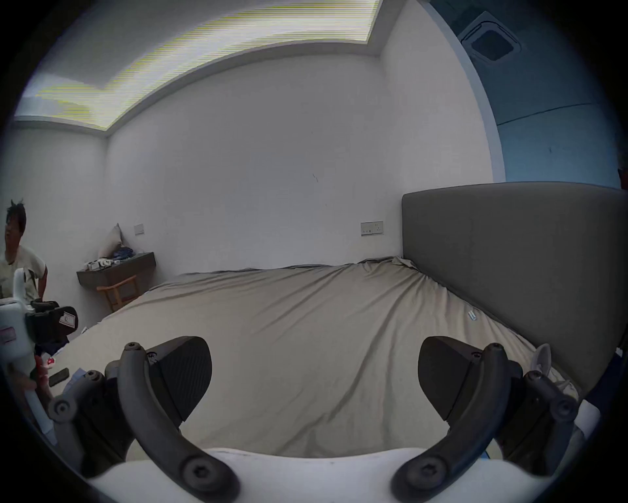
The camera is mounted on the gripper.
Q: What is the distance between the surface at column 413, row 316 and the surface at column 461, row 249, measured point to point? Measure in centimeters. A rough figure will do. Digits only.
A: 39
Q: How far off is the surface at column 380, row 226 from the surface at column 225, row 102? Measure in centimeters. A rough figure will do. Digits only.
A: 164
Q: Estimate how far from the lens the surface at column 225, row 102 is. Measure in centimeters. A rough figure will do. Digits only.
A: 110
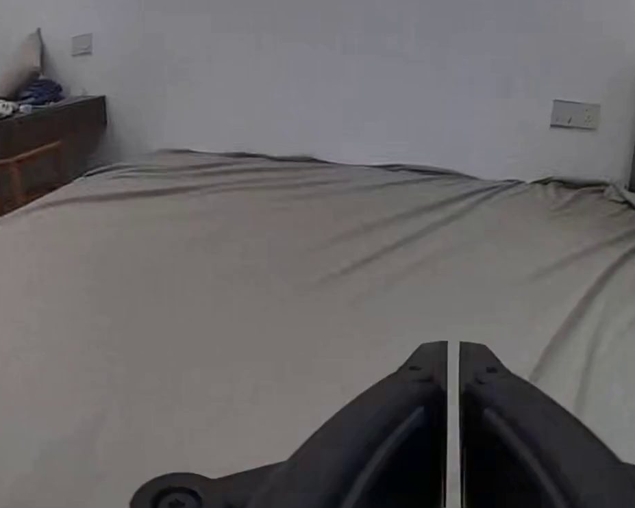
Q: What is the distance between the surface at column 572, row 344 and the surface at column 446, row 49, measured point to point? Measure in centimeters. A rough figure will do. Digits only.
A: 102
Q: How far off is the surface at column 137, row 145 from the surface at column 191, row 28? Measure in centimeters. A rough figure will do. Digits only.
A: 59
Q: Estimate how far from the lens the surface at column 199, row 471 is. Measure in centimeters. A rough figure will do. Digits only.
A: 39
